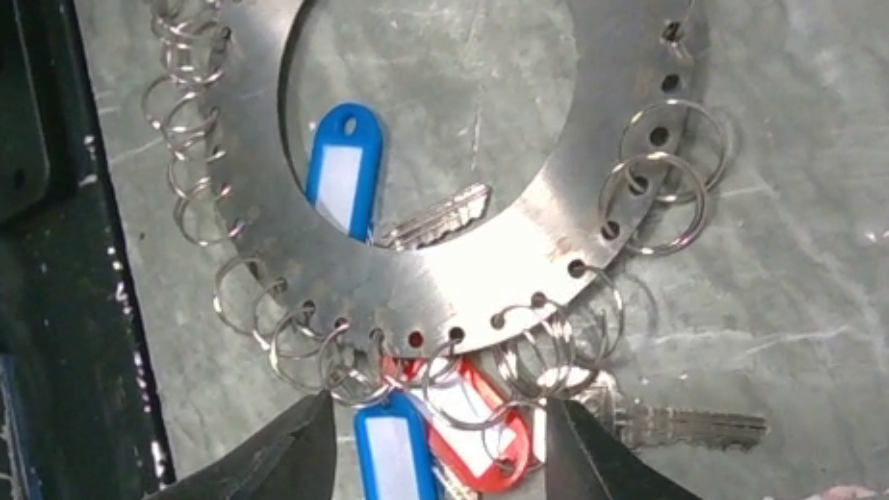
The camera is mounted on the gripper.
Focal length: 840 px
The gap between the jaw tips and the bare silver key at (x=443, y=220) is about 0.07 meters.
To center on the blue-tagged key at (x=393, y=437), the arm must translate left.
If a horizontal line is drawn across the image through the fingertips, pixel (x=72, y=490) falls below it.
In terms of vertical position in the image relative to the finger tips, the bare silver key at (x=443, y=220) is further up.
